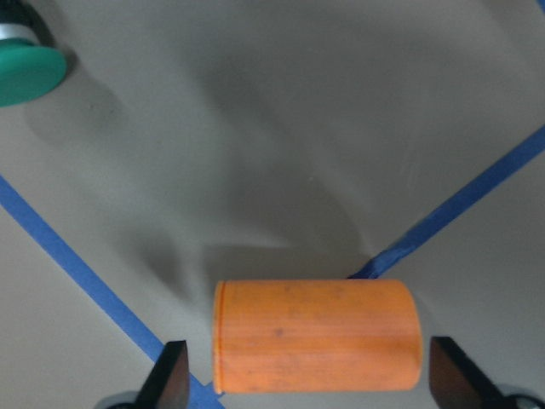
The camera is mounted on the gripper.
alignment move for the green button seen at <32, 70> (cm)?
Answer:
Left: 10.1 centimetres; up: 10.8 centimetres
